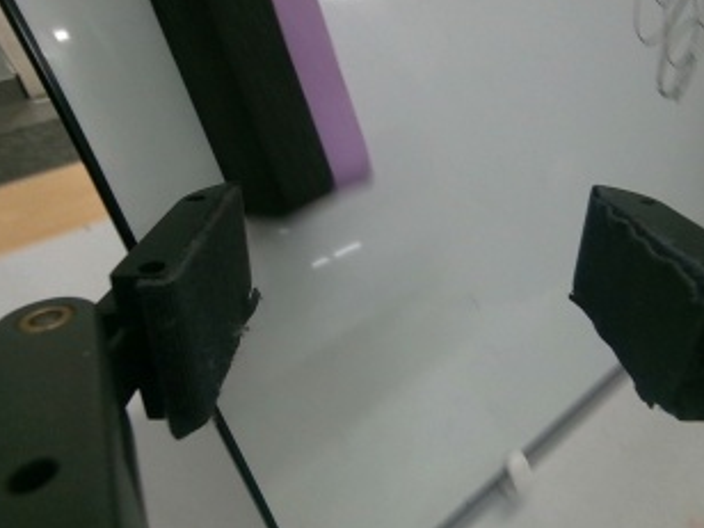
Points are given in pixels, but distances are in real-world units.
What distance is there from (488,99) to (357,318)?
0.115 meters

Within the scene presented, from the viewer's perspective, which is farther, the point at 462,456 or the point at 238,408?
the point at 462,456

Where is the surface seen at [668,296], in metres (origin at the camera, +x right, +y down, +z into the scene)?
(0.052, 0.005, 0.079)

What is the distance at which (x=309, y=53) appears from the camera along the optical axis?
0.145m

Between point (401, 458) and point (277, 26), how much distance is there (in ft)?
0.576

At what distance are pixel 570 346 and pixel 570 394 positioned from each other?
2.8 cm

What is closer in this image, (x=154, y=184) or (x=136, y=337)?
(x=136, y=337)

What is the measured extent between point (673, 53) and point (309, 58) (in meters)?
0.264

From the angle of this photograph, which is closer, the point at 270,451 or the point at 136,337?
the point at 136,337

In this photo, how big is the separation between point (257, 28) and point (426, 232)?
108 mm

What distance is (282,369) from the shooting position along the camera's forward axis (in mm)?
185

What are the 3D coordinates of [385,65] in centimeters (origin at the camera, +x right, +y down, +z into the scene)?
(1.3, -7.8, 19.3)

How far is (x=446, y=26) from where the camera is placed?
0.206 metres

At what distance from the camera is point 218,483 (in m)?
0.266

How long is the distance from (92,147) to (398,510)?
187mm

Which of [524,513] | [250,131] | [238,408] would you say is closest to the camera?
[250,131]

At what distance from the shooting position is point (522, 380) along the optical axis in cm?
25.1

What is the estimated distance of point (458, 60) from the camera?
0.690 feet

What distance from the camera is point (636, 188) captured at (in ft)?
0.935

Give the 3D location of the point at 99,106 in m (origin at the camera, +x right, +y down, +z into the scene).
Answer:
(-0.073, -0.046, 0.148)

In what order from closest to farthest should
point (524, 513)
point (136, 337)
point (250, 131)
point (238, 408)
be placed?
1. point (136, 337)
2. point (250, 131)
3. point (238, 408)
4. point (524, 513)

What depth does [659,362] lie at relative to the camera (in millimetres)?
81

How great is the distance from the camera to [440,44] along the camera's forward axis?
205 millimetres
